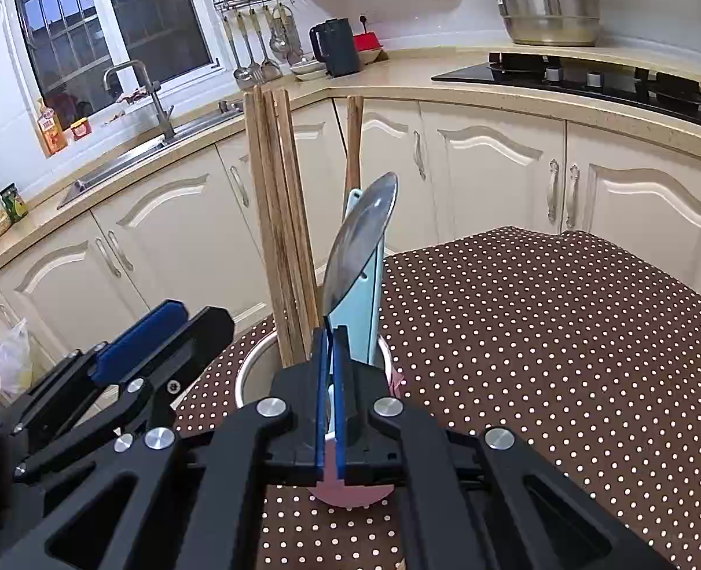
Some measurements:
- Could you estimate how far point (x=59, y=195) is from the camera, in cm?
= 95.9
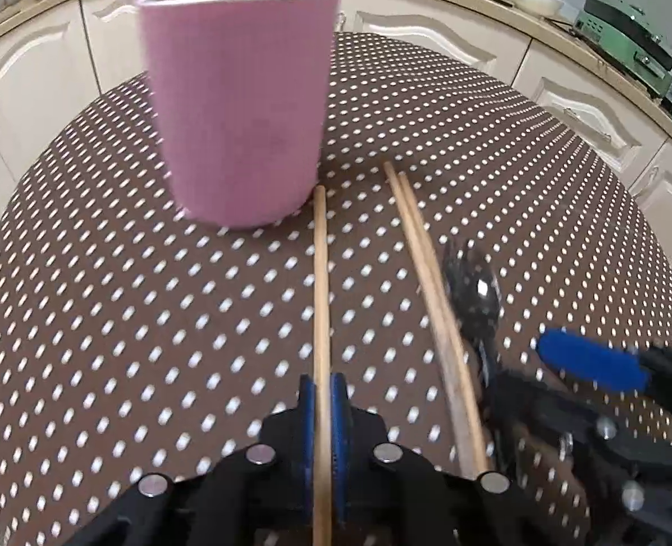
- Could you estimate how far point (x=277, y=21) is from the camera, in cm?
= 8.0
